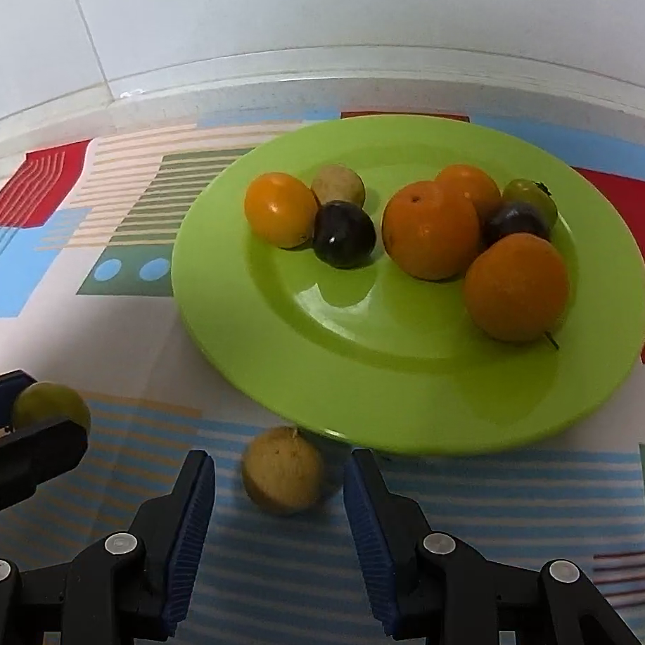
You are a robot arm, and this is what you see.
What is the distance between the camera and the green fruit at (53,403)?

12.7 centimeters

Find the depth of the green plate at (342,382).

14.2 centimeters

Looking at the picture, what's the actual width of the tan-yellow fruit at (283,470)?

2.5 centimeters

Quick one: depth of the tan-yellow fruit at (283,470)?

11.8 centimeters

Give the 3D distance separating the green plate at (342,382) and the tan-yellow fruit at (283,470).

3.9 centimeters

